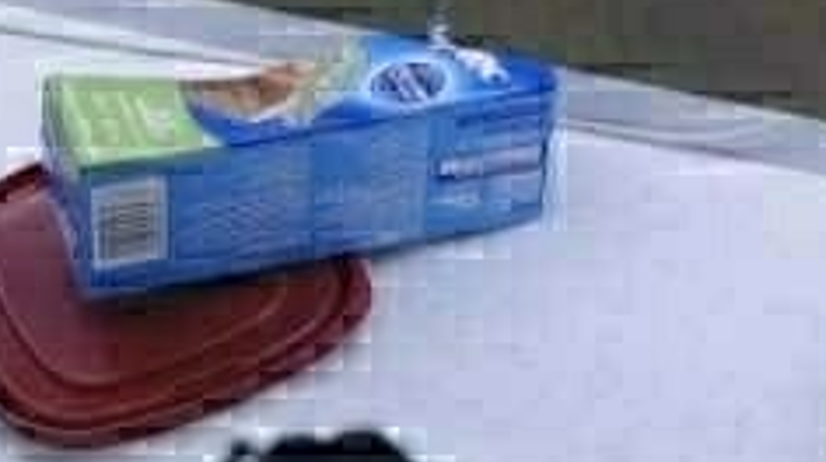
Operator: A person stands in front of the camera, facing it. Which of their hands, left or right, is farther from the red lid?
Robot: left
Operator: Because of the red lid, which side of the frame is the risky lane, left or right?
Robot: left
